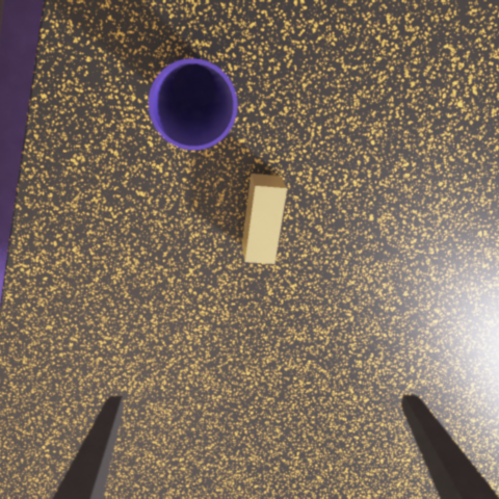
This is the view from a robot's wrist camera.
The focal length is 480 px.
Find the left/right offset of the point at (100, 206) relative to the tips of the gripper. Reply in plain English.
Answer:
0.142 meters left, approximately.
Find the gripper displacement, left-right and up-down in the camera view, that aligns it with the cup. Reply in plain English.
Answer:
About 0.039 meters left and 0.020 meters up.
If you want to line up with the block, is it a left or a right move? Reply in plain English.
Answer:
Right, no doubt.
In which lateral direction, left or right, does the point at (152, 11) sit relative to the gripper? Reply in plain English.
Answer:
Going by the photo, left.
